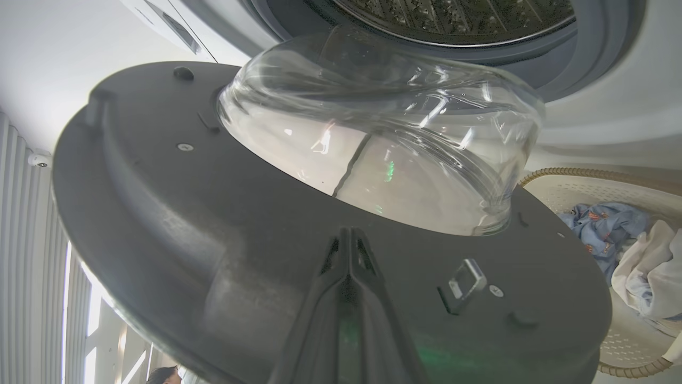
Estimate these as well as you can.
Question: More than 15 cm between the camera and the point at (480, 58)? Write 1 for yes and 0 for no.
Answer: 1

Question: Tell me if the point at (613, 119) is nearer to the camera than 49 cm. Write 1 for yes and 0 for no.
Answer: 1

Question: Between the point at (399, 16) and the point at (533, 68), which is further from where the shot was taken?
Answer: My answer is the point at (399, 16).

